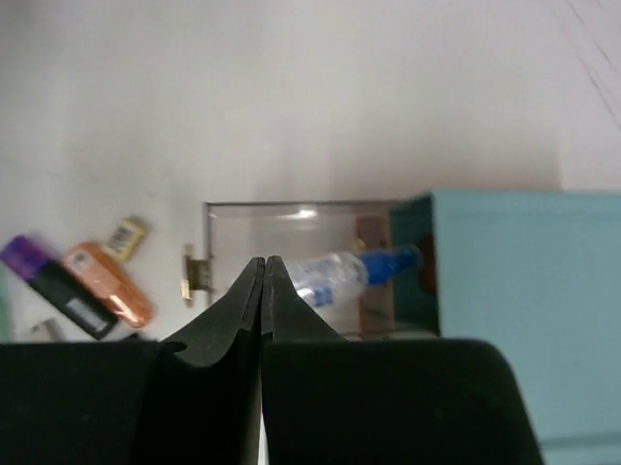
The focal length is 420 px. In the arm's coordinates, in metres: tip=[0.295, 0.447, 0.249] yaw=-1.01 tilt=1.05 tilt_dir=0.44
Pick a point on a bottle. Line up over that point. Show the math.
Bottle: at (32, 265)
Spot straight below the gripper: (225, 277)
Gap right in the picture: about -0.151 m
Gap up in the picture: about 0.010 m
Picture right, in the arm's axes = (cos(yaw), sin(yaw)) = (cos(-1.01), sin(-1.01)) = (0.532, -0.847)
Picture up, in the arm's axes = (-sin(yaw), cos(yaw)) = (0.847, 0.532)
Move = gap right * picture right + gap up * picture up = -0.151 * (0.532, -0.847) + 0.010 * (0.847, 0.532) = (-0.072, 0.133) m
New position = tip + move = (0.295, 0.447) + (-0.072, 0.133) = (0.223, 0.580) m
Length of the move = sqrt((-0.072)^2 + 0.133^2) = 0.151 m
Lined up before moving (within 0.02 m)? 0.151 >= 0.02, so no
